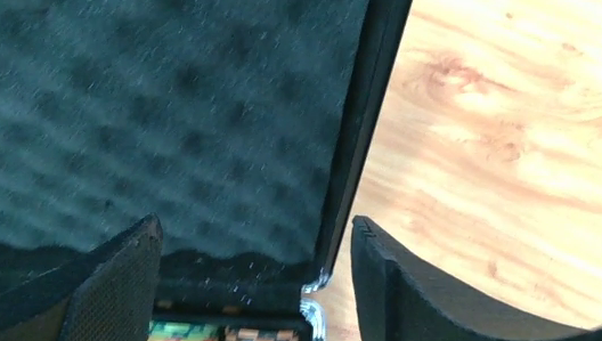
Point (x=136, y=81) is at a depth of 0.164 meters.
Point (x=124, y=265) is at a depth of 0.112 meters.
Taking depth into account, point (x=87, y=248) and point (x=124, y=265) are 0.161 meters apart.
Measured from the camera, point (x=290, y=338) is 0.255 meters away.
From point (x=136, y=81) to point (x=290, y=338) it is 0.157 meters.
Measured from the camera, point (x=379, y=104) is 0.156 meters away.
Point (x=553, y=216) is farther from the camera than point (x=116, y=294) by 0.210 meters.
